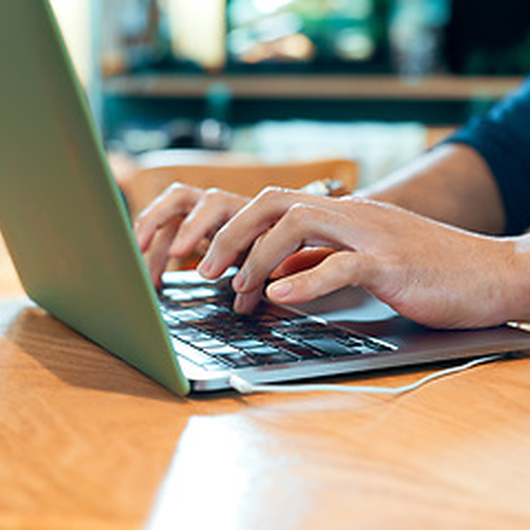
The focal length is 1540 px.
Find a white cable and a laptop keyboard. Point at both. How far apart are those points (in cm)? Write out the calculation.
White cable: at (350, 389), depth ≈ 89.5 cm
Laptop keyboard: at (250, 332), depth ≈ 99.0 cm
Difference in the image plane ≈ 7.2 cm
Depth difference = 99.0 - 89.5 = 9.5 cm
Distance = sqrt(difference in the image plane^2 + depth difference^2) = sqrt(7.2^2 + 9.5^2) = 11.9 cm
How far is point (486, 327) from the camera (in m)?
0.997
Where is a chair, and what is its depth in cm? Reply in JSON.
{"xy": [237, 177], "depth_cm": 174.7}
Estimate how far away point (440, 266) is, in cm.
97.0
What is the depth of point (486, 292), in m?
0.978
